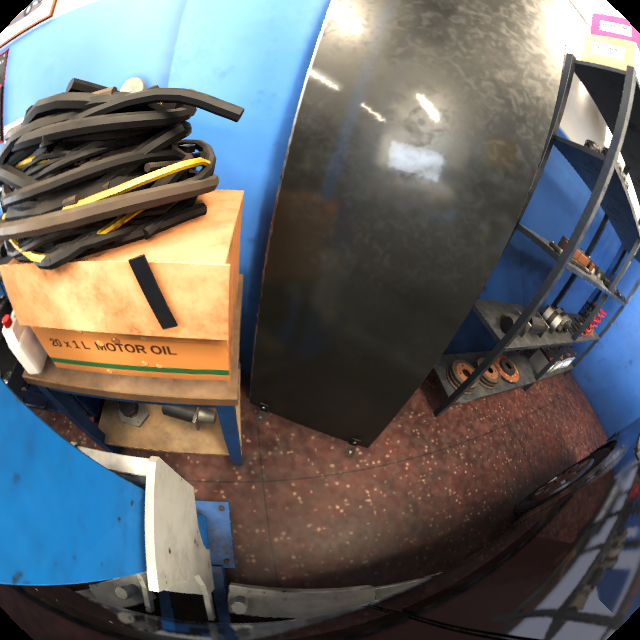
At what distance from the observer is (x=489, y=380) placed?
1.310 metres

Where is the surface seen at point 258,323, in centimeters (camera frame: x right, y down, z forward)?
(-21.0, 1.2, 86.7)

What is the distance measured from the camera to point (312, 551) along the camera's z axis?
712 millimetres

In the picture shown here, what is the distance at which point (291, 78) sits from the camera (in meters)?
0.459

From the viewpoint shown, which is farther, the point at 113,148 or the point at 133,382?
the point at 133,382

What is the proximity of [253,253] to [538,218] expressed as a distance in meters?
1.476

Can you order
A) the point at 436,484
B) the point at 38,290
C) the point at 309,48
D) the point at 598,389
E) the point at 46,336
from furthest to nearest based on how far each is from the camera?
the point at 598,389 → the point at 436,484 → the point at 309,48 → the point at 46,336 → the point at 38,290

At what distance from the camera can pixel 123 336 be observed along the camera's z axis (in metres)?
0.391

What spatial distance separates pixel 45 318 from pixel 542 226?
2.022m

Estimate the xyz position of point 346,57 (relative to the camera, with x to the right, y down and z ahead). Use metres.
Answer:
(0.062, -0.613, 0.380)

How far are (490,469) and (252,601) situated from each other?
4.392 feet

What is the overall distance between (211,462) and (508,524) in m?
1.554

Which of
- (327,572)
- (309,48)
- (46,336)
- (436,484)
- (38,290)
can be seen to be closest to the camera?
(38,290)

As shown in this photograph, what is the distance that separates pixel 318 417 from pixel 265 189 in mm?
898

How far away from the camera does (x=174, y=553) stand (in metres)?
0.286

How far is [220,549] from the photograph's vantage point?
63.0 centimetres

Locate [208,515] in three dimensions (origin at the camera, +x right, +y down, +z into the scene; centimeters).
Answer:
(-42.1, 73.8, 71.8)

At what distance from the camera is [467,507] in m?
0.904

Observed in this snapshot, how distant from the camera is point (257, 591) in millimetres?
467

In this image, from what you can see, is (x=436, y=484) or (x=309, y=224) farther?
(x=436, y=484)

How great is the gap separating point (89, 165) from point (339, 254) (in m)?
0.588

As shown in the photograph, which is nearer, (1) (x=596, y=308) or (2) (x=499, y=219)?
(2) (x=499, y=219)

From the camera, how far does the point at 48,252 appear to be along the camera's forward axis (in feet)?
0.776
